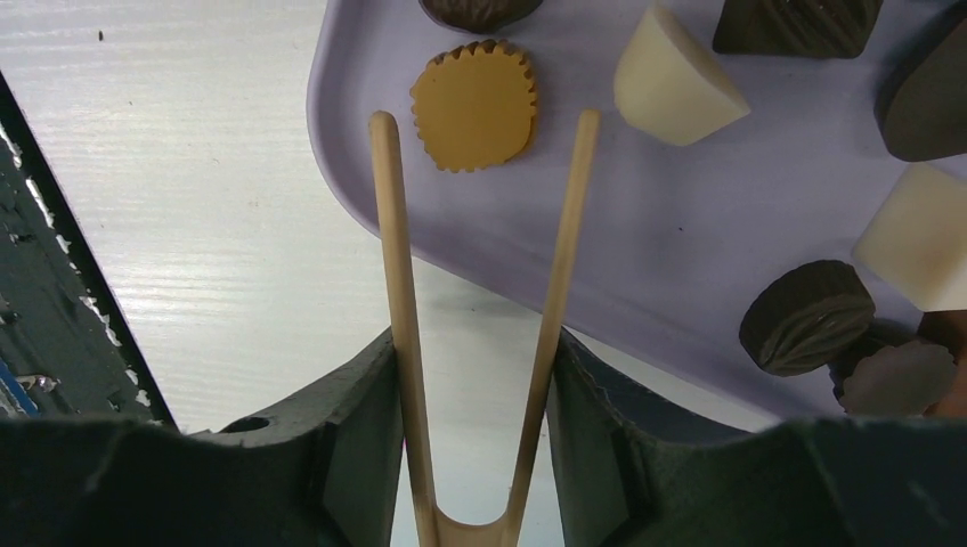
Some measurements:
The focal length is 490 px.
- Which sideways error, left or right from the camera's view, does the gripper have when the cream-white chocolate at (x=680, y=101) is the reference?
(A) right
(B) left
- B
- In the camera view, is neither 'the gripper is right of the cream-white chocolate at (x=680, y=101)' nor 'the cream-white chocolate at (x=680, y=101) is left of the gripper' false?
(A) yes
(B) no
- B
